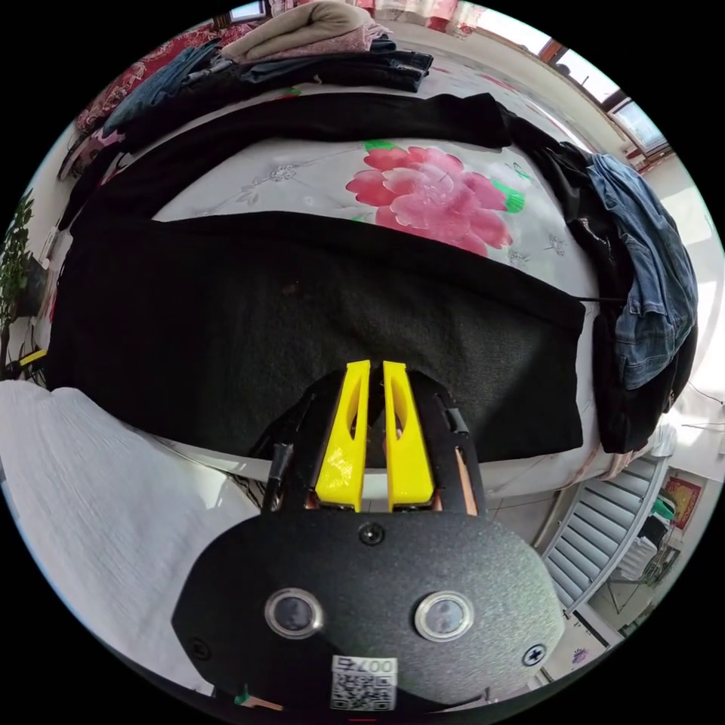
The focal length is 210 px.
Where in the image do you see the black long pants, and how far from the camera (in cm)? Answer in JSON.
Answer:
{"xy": [226, 325], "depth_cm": 15.7}

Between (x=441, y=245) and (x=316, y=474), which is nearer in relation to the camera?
(x=316, y=474)

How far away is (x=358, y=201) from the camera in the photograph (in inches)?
6.59

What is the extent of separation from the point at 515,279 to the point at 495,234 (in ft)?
0.190

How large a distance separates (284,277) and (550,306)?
27.2 centimetres

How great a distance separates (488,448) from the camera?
0.559ft

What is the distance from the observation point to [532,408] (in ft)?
0.573

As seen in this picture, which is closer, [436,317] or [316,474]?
[316,474]

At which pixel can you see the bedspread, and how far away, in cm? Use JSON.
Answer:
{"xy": [430, 189], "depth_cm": 17.3}

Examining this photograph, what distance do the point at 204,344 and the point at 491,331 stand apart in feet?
0.846

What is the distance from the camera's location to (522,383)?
0.574 feet

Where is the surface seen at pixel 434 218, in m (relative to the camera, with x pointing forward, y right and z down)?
(0.172, 0.069, -0.150)

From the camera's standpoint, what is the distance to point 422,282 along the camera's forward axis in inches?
6.67

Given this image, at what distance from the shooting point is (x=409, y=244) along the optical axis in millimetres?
161

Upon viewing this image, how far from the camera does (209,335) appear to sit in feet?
0.508

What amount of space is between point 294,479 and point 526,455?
22.8 cm

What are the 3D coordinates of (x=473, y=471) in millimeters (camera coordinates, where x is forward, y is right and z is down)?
(63, 37, 35)

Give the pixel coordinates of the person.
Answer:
(98,513)

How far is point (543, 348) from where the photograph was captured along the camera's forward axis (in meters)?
0.177
